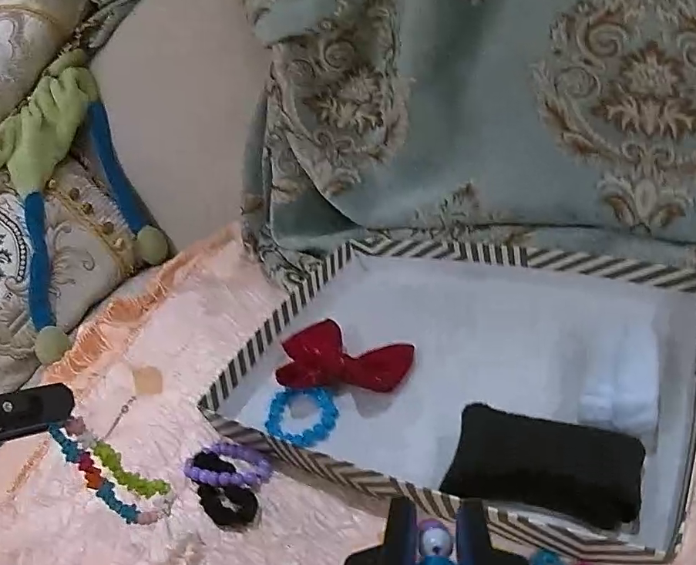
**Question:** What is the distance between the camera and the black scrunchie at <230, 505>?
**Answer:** approx. 27.3 cm

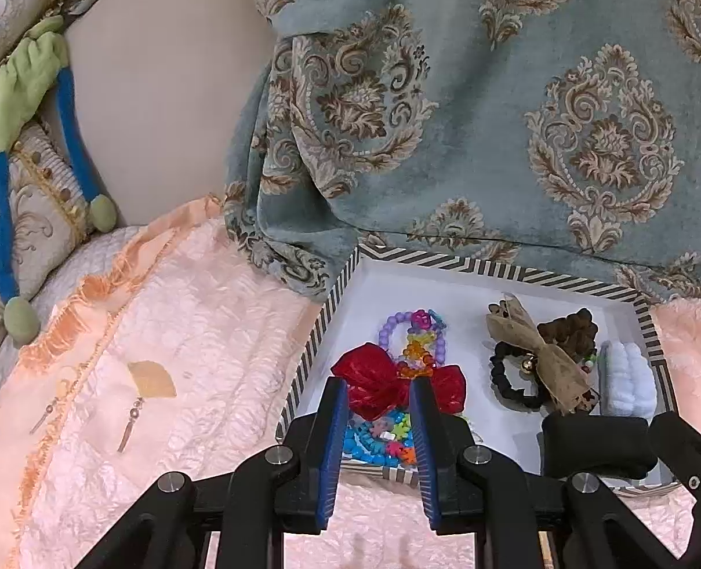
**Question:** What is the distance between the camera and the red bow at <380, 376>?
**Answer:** approx. 27.2 cm

